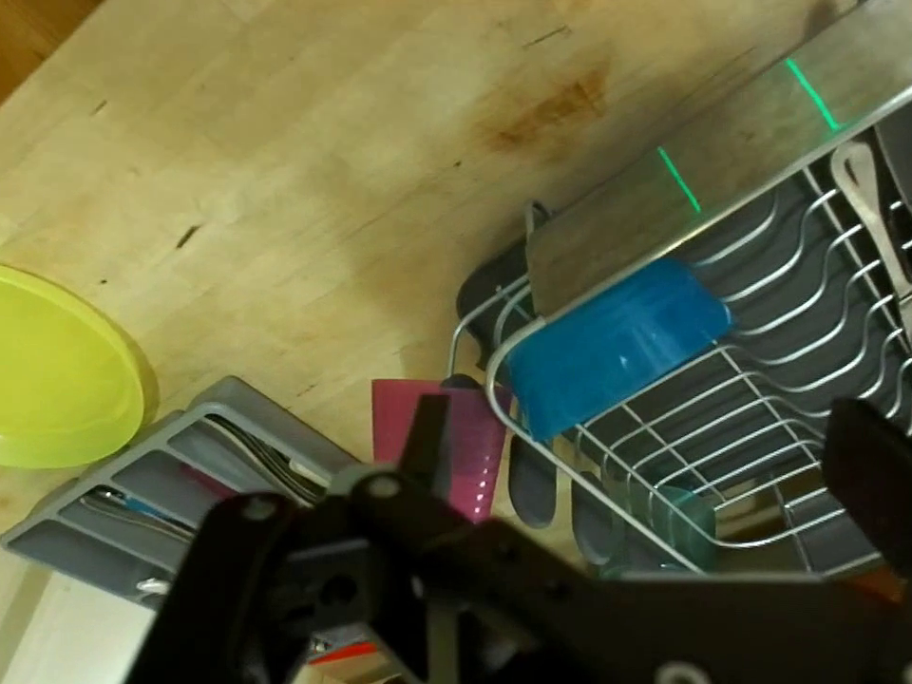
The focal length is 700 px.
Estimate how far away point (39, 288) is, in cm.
42.2
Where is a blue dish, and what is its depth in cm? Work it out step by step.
Pixel: (617, 343)
Edge pixels: (519, 403), (707, 288)
Apparent size = sqrt((707 - 519)**2 + (403 - 288)**2) = 220 px
True size ~ 10.2 cm
Distance from the camera = focal length * true size / apparent size = 700 * 10.2 / 220 = 32.5 cm
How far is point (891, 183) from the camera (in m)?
0.350
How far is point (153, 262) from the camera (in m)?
0.423
